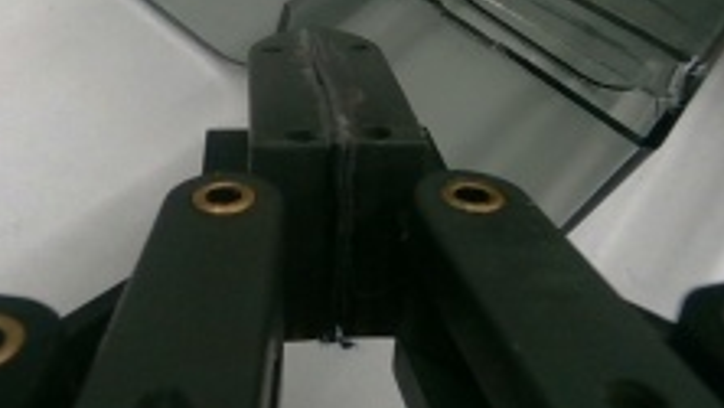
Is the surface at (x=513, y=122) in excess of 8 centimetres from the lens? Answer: Yes.
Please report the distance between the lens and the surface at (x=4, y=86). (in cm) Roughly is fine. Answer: Approx. 13 centimetres.
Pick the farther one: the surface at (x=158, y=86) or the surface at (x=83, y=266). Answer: The surface at (x=158, y=86).
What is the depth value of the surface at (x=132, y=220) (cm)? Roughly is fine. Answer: Approx. 12 centimetres.
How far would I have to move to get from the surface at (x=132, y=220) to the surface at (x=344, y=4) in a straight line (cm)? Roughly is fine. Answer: Approx. 5 centimetres.
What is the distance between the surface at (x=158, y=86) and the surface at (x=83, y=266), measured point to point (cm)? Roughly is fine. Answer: Approx. 4 centimetres.
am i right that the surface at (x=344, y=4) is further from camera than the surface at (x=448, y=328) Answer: Yes.
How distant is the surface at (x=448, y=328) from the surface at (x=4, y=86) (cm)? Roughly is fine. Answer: Approx. 10 centimetres.
